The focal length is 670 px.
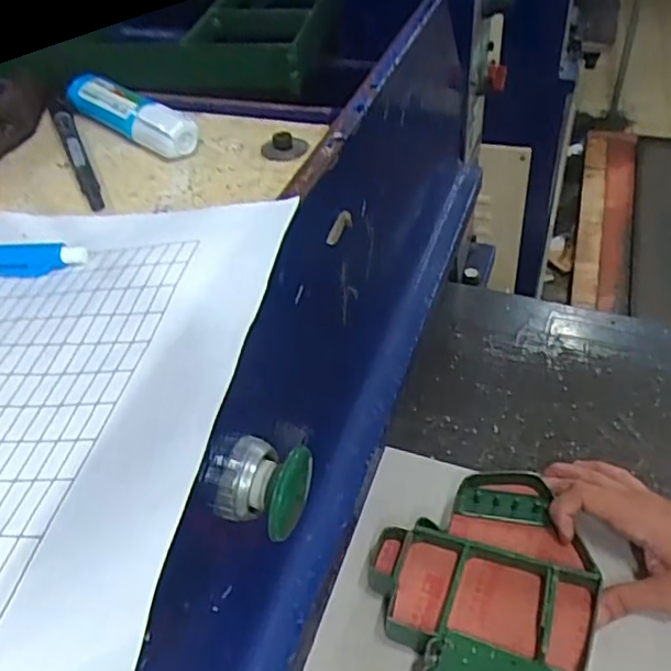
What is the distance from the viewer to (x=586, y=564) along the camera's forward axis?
475 mm

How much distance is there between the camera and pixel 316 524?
392 millimetres

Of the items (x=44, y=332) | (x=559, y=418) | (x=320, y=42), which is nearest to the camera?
(x=44, y=332)

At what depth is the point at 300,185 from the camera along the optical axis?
0.288 metres

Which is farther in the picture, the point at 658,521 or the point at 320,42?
the point at 320,42

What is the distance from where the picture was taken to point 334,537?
1.279ft

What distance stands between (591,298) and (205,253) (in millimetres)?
2178

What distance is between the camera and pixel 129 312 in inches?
9.34

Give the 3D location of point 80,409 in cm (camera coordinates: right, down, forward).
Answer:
(-7.7, 2.3, 20.4)

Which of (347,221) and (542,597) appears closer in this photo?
(347,221)

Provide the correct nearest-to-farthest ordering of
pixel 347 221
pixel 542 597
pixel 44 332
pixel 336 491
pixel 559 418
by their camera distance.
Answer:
pixel 44 332 → pixel 347 221 → pixel 336 491 → pixel 542 597 → pixel 559 418

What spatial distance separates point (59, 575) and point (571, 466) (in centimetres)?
45.4

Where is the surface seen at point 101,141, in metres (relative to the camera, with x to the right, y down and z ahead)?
(-0.124, -0.103, 0.356)

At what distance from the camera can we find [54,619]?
151 mm

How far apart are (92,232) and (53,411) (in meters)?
0.106

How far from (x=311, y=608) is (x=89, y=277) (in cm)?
21.3

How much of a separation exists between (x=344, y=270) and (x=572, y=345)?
0.399 metres

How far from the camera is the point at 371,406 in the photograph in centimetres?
45.1

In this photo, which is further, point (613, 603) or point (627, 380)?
point (627, 380)

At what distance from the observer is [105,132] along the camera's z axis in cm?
36.2

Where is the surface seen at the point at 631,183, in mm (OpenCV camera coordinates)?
(1130, -581, 2562)

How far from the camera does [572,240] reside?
262.7 cm

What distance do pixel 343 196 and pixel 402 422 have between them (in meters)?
0.311
